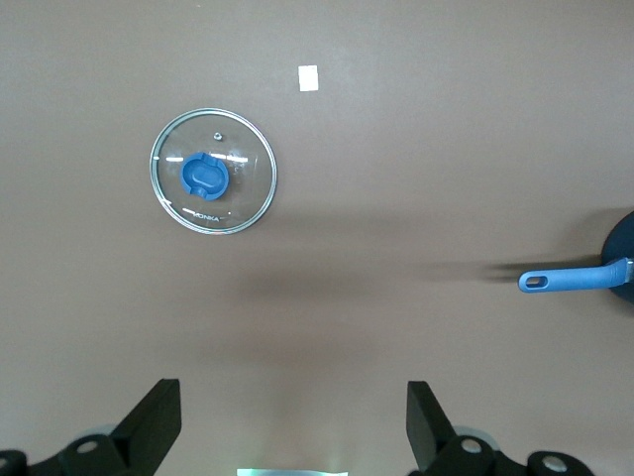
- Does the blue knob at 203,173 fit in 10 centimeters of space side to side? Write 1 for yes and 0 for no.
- 1
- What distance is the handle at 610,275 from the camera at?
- approximately 48.6 centimeters
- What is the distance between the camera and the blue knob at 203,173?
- approximately 48.2 centimeters
